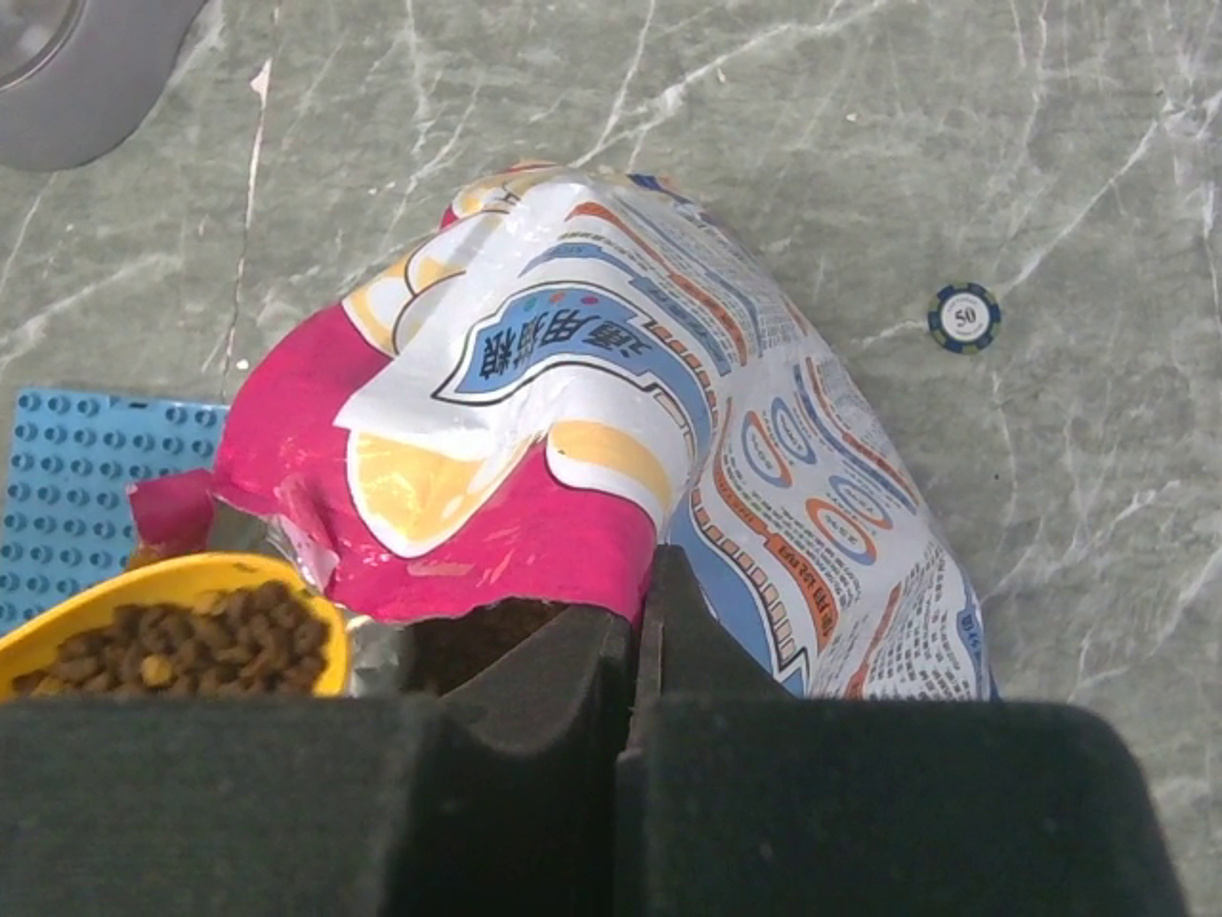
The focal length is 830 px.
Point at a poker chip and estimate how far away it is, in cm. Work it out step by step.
Position in the image: (965, 314)
Edges: (949, 350), (980, 286)
Span in the image = √((980 − 949)² + (350 − 286)²) = 71 px
Physical span ≈ 4.0 cm
Depth = focal length × physical span ÷ span in the image = 830 × 4.0 ÷ 71 = 46.8 cm
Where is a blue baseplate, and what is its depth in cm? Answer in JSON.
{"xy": [94, 440], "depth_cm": 44.2}
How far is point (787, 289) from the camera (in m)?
0.464
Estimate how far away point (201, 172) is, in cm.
46.7
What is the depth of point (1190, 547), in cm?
45.7
